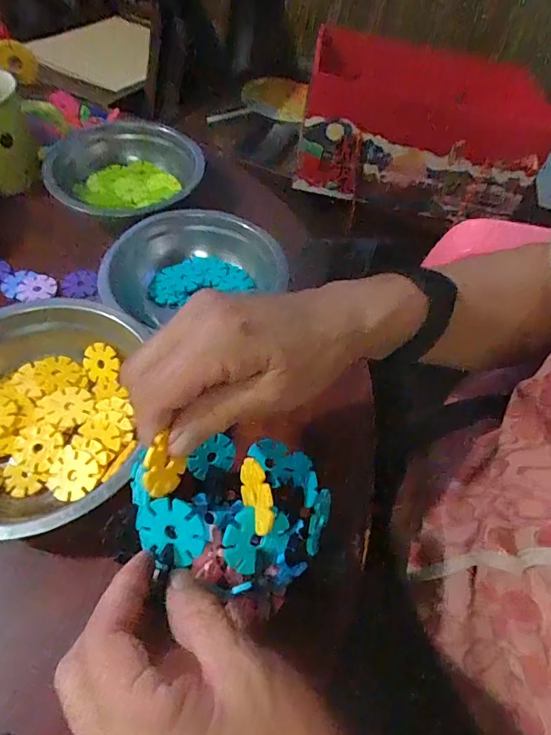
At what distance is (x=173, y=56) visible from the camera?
94.2 cm

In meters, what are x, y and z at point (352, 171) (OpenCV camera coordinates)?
(0.124, -0.316, 0.739)

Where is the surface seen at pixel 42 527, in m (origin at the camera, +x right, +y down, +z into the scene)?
(-0.128, 0.087, 0.251)

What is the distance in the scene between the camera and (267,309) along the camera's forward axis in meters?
0.204

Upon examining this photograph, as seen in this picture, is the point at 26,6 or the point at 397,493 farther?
the point at 26,6

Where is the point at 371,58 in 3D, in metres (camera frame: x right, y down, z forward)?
(0.129, -0.412, 0.614)

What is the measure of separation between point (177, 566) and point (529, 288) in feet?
0.884

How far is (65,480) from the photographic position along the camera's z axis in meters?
0.296

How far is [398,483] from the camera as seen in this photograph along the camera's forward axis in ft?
1.273

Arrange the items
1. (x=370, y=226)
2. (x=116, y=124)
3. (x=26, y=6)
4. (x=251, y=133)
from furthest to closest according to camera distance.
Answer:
(x=26, y=6) > (x=251, y=133) > (x=370, y=226) > (x=116, y=124)

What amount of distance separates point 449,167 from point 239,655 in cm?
73.3

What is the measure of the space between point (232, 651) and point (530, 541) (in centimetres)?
14.1

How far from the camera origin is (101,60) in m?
1.222

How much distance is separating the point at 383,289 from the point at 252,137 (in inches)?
31.89

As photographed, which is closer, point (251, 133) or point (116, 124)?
point (116, 124)

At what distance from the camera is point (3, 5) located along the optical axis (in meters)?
1.155

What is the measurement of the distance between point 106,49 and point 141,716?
4.759ft

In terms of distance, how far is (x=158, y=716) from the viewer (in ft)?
0.493

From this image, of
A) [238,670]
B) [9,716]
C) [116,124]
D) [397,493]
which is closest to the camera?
[238,670]

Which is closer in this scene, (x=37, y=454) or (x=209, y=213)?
(x=37, y=454)

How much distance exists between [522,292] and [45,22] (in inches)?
55.76

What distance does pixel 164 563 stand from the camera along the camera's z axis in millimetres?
201

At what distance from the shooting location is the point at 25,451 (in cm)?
30.5
